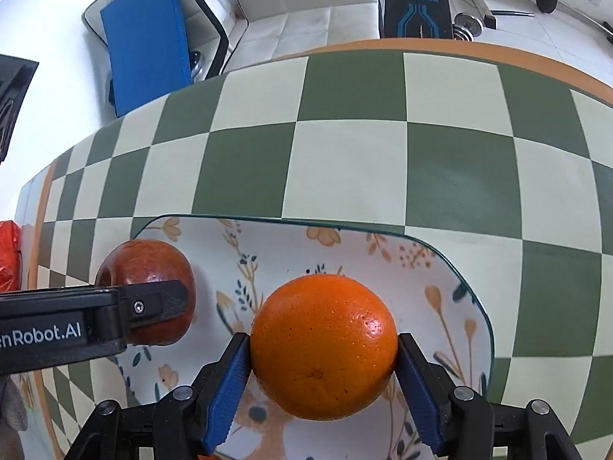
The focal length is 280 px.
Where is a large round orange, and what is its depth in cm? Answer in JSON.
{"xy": [322, 335], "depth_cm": 9.4}
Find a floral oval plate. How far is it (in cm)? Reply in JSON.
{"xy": [367, 452], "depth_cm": 14.4}
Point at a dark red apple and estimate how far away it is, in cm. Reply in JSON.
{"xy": [142, 259], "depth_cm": 12.3}
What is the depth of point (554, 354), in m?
0.131
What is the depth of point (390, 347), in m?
0.099
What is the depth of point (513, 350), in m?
0.139
